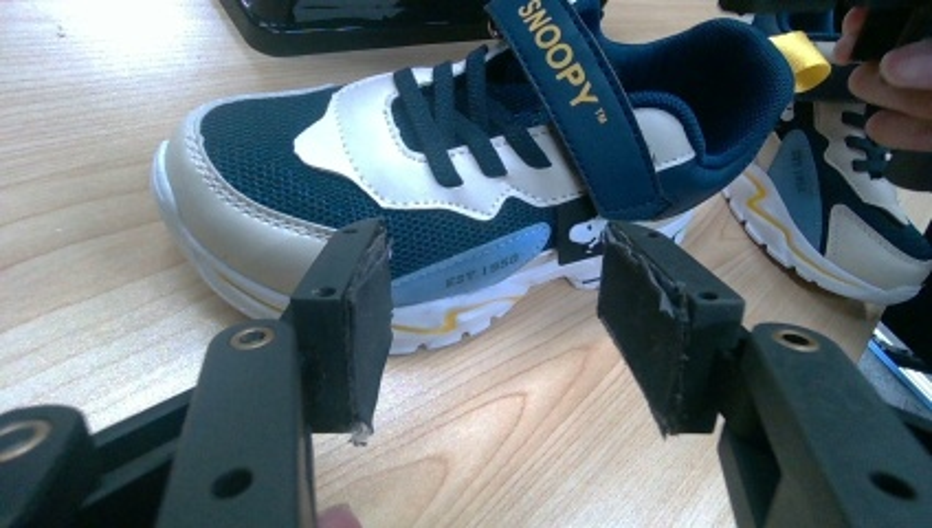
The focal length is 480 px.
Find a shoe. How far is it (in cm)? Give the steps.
Pixel: (495, 148)
Edge pixels: (200, 270), (784, 60)
Size in the image = √((784 - 200)² + (270 - 60)²) = 621 px
Physical size ≈ 19.7 cm
Depth = focal length × physical size / size in the image = 480 × 19.7 / 621 = 15.2 cm
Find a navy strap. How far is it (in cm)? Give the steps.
Pixel: (546, 31)
Edge pixels: (555, 119), (618, 84)
Size in the image = √((618 - 555)² + (119 - 84)²) = 72 px
Physical size ≈ 2.0 cm
Depth = focal length × physical size / size in the image = 480 × 2.0 / 72 = 13.3 cm
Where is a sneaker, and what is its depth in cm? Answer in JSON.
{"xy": [814, 201], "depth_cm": 27.2}
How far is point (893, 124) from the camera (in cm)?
21.8
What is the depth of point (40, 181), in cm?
15.1
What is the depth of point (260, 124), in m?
0.137
